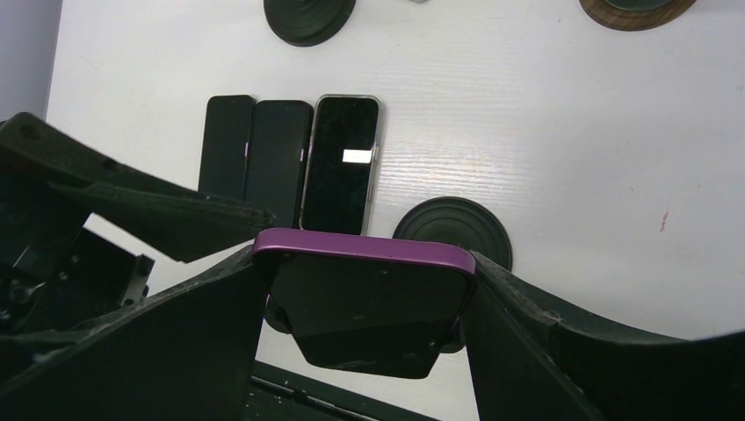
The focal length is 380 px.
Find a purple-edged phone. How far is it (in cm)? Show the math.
Location: (371, 294)
Endpoints: (272, 296), (459, 314)
Span in the image = √((459 - 272)² + (314 - 296)²) = 188 px
True span ≈ 6.7 cm
Distance = focal length · true span / span in the image = 380 · 6.7 / 188 = 13.5 cm
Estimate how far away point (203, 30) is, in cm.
47.9
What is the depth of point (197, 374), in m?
0.084
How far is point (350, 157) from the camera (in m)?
0.391
